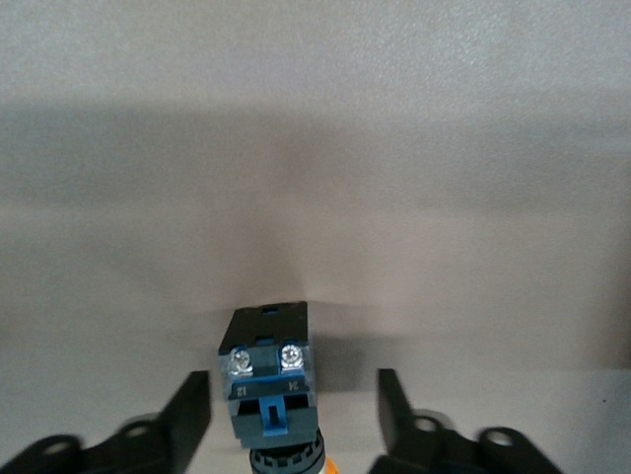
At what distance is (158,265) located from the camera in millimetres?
143

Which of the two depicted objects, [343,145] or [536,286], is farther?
[536,286]

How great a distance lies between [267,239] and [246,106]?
0.047 metres

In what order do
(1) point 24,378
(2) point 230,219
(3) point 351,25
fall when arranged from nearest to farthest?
(3) point 351,25, (2) point 230,219, (1) point 24,378

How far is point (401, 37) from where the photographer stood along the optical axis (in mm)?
119

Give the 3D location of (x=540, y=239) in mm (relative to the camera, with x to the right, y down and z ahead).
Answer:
(86, -1, 147)

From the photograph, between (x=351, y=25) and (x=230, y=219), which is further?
(x=230, y=219)

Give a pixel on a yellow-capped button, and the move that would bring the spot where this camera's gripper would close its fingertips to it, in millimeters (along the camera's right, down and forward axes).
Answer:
(268, 366), offset (-6, -21, -40)

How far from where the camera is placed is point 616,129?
5.24 inches

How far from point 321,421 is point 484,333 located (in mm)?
83

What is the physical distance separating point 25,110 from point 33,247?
4.8 cm

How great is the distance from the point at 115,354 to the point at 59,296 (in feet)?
0.104

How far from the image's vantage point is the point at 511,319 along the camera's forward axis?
0.526ft

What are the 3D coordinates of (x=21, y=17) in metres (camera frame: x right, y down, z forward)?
(-0.088, -0.066, 0.112)

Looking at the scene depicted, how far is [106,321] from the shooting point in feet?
0.495

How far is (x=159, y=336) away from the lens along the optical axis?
0.155 m

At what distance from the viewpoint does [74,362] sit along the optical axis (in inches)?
6.19

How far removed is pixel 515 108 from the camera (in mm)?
129
